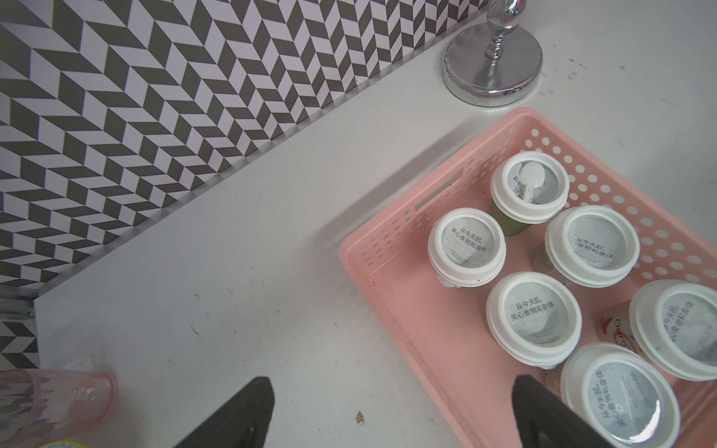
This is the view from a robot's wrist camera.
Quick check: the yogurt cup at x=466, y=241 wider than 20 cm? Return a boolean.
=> False
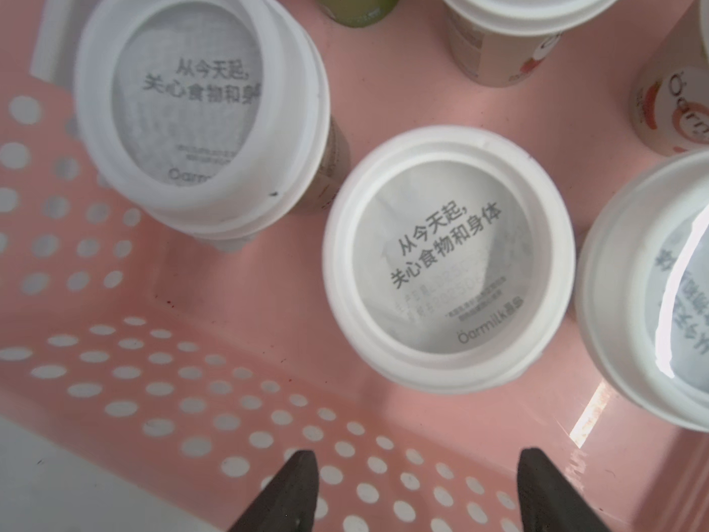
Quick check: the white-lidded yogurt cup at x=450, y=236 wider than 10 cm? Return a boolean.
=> False
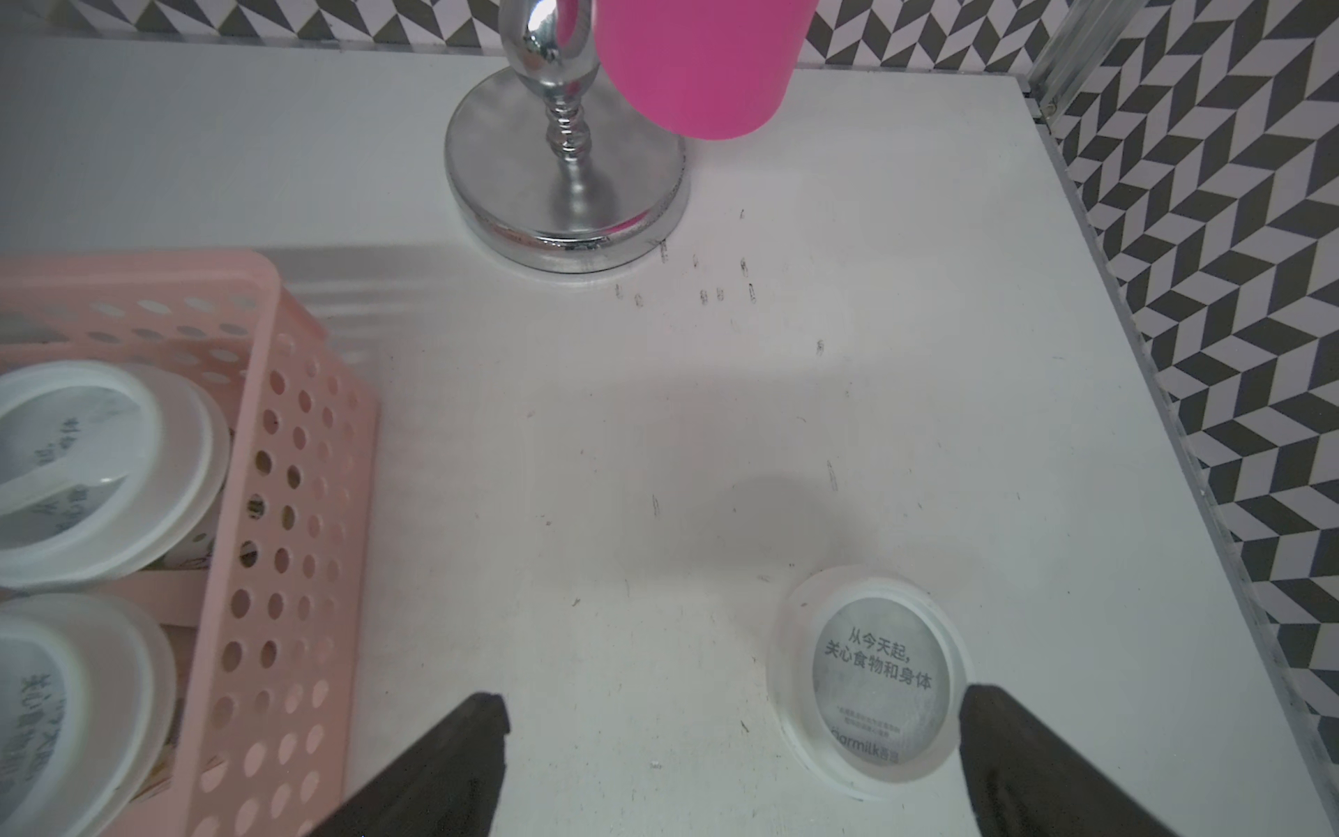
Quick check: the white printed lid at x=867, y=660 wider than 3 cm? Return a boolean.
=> True
